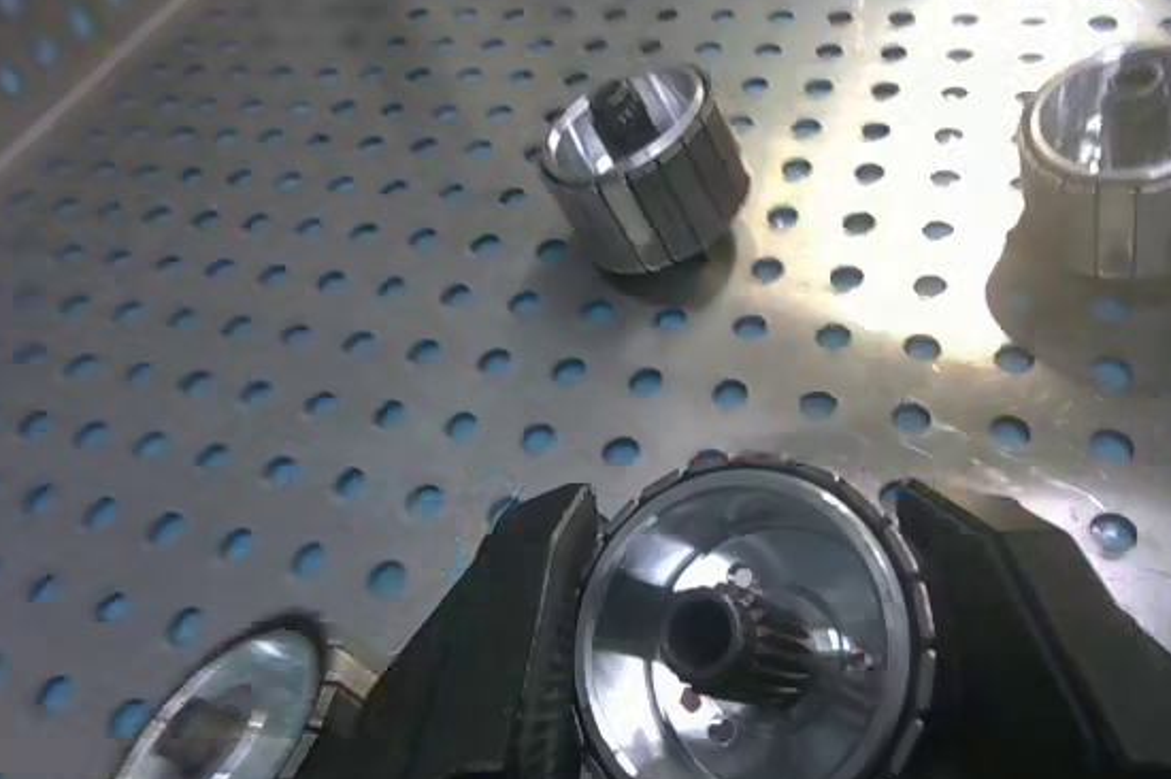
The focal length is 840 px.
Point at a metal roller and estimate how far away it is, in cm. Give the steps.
Location: (644, 171)
Edges: (607, 82), (680, 261)
Size in the image = √((680 - 607)² + (261 - 82)²) = 193 px
Actual size ≈ 3.5 cm
Depth = focal length × actual size / size in the image = 840 × 3.5 / 193 = 15.2 cm
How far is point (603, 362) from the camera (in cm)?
15.2
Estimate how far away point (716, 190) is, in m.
0.147
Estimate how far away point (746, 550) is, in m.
0.090
